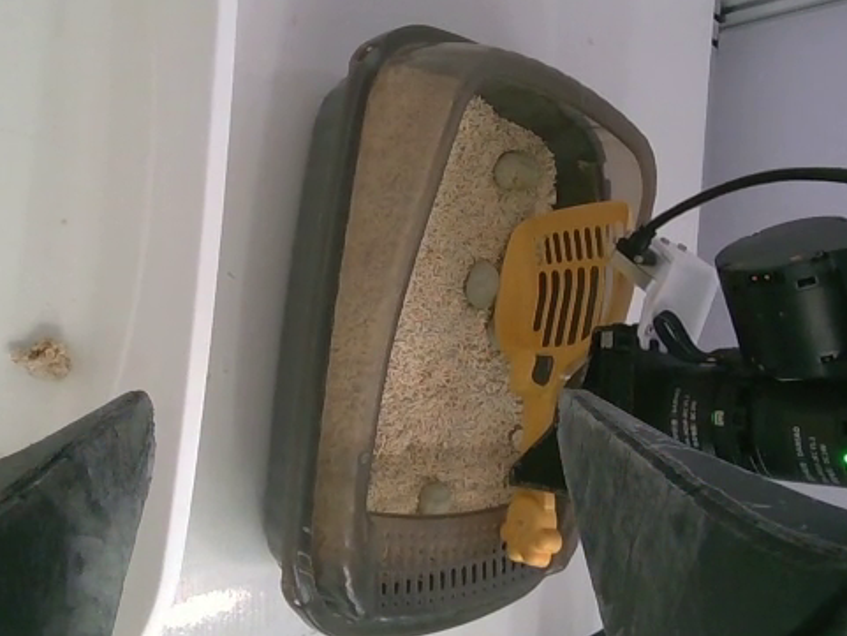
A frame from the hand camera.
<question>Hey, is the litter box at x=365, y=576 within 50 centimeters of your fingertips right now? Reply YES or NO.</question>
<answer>YES</answer>
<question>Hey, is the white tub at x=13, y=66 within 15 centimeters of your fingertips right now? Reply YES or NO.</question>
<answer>NO</answer>
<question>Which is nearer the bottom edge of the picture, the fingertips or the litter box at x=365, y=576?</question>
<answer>the litter box at x=365, y=576</answer>
